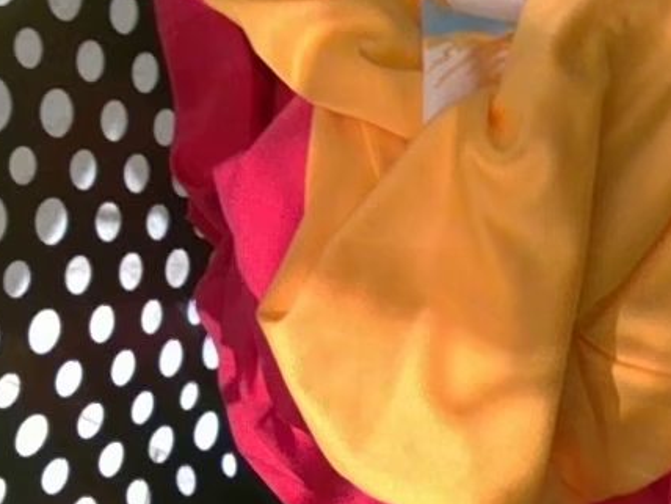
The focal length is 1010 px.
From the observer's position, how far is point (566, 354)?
0.28 m

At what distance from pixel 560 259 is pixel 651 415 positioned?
67 mm

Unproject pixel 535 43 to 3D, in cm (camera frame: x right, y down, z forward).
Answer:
(5.2, -5.5, 28.2)

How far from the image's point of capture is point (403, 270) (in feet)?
0.96

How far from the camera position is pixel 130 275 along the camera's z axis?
0.34m

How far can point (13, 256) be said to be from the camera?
29.0 cm

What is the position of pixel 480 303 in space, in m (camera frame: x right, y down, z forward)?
(0.039, 0.015, 0.285)

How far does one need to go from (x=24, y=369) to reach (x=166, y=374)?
78 millimetres

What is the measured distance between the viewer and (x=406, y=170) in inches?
11.38

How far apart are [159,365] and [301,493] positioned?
7.8 centimetres

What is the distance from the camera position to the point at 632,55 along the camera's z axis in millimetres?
294

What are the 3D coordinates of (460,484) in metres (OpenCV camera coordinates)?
(0.035, 0.067, 0.291)

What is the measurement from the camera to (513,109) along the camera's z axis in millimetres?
281

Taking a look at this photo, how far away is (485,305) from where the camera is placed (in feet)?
0.93

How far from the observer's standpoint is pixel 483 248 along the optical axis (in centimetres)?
28.3

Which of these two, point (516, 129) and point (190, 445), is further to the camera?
point (190, 445)

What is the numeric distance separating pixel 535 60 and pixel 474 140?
26mm

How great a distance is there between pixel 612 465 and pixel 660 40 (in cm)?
12.6

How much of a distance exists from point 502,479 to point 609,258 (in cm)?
7.0
